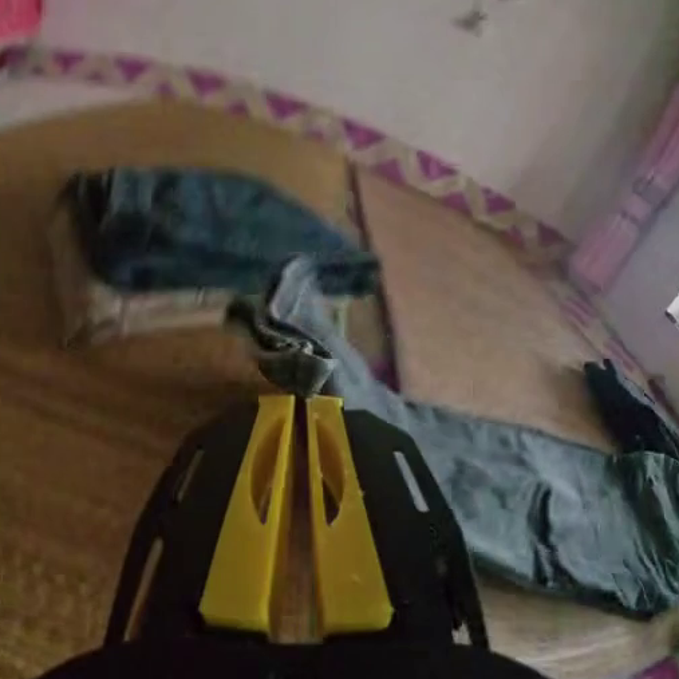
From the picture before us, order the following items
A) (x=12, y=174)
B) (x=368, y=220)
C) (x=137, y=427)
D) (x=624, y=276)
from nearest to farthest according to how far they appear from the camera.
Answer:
(x=137, y=427)
(x=12, y=174)
(x=368, y=220)
(x=624, y=276)

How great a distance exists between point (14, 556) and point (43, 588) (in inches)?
1.17

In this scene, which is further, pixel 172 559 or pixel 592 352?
pixel 592 352

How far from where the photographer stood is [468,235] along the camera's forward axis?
148.5 centimetres

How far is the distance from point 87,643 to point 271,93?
77.38 inches

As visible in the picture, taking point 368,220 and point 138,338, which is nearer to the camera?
point 138,338

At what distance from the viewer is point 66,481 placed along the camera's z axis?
8.32 inches

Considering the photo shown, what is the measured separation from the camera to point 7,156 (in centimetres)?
56.5

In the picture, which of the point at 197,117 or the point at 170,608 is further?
the point at 197,117

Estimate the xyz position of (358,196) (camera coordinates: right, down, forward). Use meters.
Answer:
(0.064, -0.459, 1.184)

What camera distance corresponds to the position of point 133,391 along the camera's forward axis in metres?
0.295

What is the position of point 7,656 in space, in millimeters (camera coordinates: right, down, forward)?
(-186, 173, 109)

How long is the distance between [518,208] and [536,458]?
1.815 m

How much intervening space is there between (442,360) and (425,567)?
0.535m

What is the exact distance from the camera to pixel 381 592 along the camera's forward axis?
0.060 metres

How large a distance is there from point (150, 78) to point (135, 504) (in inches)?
79.04

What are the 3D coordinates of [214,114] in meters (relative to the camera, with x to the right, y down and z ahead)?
(-0.496, -0.962, 1.409)

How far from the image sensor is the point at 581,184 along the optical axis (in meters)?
1.823

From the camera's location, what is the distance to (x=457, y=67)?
1533 mm

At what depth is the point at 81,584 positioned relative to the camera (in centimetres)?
16.6

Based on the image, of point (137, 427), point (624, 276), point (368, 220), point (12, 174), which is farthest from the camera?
point (624, 276)

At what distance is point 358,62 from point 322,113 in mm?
301

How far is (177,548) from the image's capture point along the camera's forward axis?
0.213 ft
